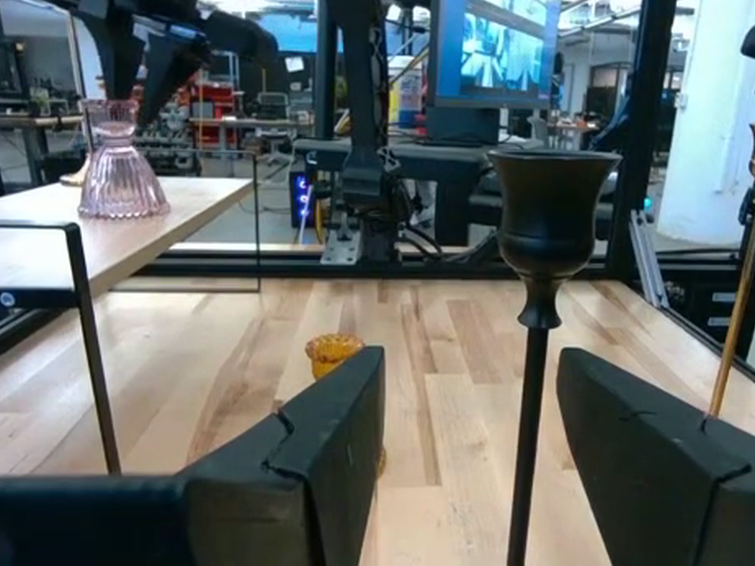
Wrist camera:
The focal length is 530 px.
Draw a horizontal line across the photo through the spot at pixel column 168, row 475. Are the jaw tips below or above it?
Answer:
In the photo, the jaw tips are above the spot at pixel column 168, row 475.
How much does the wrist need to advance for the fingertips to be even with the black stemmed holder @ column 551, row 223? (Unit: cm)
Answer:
3.2 centimetres from the fingertips.
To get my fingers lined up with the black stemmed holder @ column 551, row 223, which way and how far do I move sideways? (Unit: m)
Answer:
Around 0.021 metres right.
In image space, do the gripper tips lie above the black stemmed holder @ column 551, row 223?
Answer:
No.
